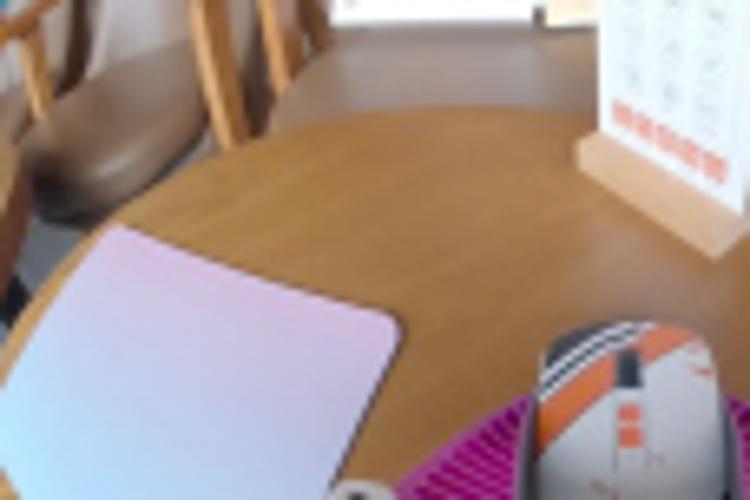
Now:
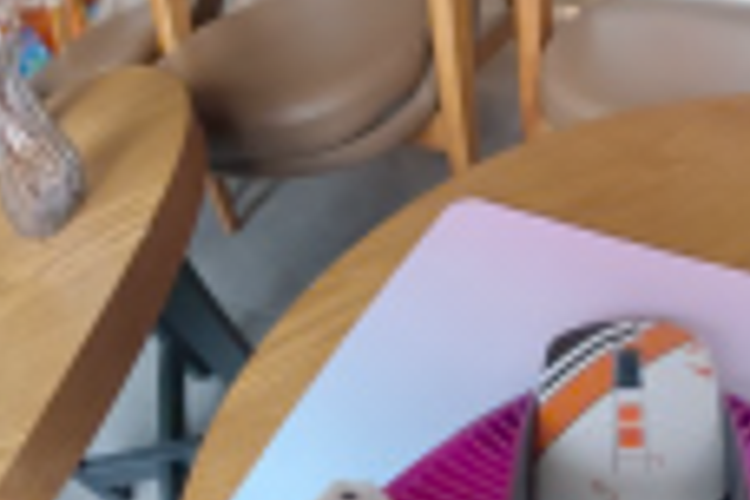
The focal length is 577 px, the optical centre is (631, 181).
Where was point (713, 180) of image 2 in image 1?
[261, 199]
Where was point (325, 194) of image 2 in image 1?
hidden
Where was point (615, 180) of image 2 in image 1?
[199, 205]
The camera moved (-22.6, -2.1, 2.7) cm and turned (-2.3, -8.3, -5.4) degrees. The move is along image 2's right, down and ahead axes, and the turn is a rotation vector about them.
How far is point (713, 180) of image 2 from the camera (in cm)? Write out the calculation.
Match in image 1: (261, 199)
Lens distortion: too large to triangulate
Estimated depth: about 30.6 cm
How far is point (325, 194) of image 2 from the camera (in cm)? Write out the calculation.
Match in image 1: hidden, so can't triangulate
Estimated depth: about 106.5 cm
